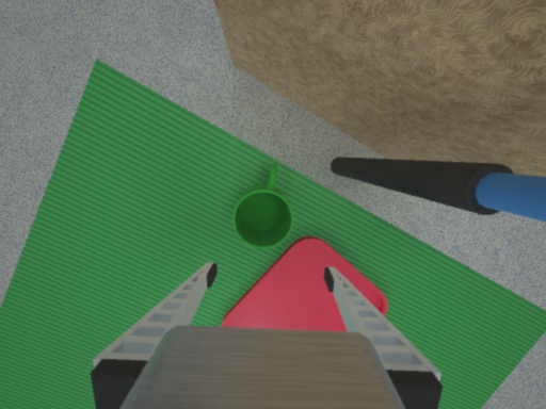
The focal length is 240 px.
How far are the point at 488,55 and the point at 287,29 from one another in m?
0.408

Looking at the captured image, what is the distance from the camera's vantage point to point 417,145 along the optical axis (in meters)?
0.837

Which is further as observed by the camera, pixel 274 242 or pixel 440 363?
pixel 440 363

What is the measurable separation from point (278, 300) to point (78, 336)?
37.9 centimetres

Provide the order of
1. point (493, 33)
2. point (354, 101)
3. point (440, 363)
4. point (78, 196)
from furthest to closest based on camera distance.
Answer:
point (354, 101) > point (440, 363) > point (78, 196) > point (493, 33)

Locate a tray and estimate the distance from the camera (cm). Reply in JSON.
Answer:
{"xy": [300, 291], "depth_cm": 45.5}

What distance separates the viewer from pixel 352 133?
1127mm

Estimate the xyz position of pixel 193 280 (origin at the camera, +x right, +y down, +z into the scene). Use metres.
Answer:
(-0.042, 0.041, 0.130)

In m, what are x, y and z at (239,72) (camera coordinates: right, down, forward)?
(-0.153, -0.602, 1.114)

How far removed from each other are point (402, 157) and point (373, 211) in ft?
1.086

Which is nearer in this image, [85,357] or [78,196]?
[78,196]

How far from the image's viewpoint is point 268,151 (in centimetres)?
119.2

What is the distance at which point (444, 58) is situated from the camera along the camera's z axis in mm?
405

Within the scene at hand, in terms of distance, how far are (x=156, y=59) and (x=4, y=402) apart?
47.26 inches

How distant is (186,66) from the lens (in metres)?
1.097

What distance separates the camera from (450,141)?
67.7 centimetres

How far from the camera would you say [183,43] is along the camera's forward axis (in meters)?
1.078

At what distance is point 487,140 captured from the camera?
571 millimetres

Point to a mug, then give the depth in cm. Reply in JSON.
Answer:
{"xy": [263, 214], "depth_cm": 42.0}
